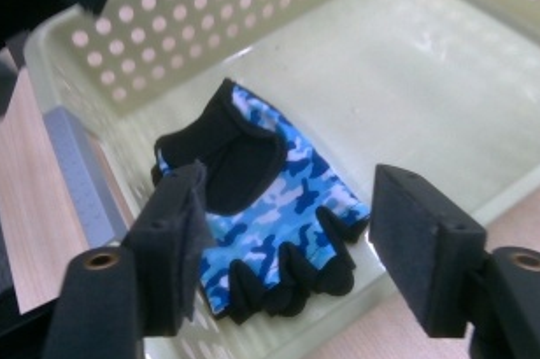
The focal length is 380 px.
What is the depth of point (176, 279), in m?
0.072
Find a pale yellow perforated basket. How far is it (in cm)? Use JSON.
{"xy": [439, 62], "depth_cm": 25.1}
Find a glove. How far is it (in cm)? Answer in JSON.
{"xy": [286, 214], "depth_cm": 19.2}
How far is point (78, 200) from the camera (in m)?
0.147
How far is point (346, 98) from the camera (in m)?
0.250
